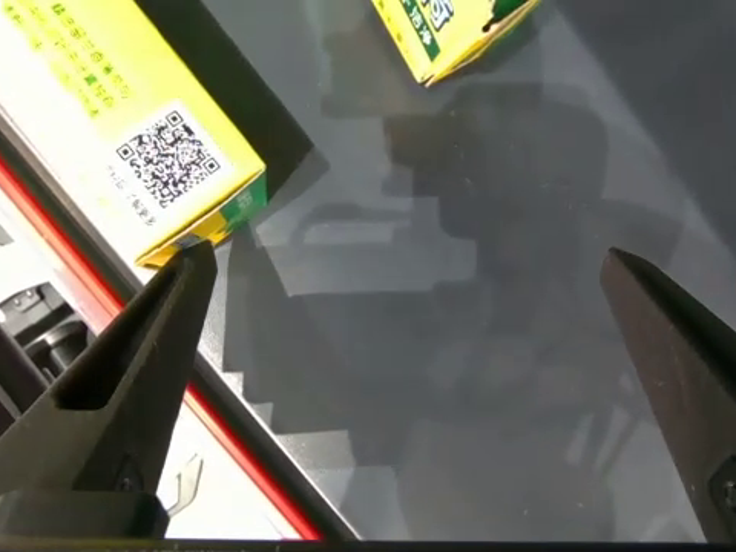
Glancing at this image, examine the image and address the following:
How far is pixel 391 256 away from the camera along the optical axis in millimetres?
162

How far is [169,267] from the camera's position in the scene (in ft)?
0.362

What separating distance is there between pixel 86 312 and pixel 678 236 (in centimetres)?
19.6

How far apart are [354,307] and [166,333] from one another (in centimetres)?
7.4

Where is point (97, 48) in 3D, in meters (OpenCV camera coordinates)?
(-0.055, -0.046, 0.102)

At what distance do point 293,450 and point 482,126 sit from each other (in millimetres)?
121

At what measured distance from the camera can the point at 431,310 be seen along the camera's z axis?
0.542ft

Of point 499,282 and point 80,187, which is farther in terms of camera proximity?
point 499,282

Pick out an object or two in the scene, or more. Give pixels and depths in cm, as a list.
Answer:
- shelf (502,368): 17.0 cm
- green toothpaste box (134,123): 10.3 cm

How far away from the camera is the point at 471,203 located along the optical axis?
164 millimetres

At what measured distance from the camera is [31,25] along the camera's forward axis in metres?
0.100

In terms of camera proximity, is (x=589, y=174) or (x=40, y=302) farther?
(x=40, y=302)

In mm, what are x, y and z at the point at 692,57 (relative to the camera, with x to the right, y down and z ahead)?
(111, -75, 169)

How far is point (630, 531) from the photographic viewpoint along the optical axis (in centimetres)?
18.1

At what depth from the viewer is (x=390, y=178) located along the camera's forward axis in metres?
0.160

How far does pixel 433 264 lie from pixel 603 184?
0.213ft

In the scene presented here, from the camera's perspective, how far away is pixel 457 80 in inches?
6.33

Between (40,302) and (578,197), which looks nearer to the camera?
(578,197)
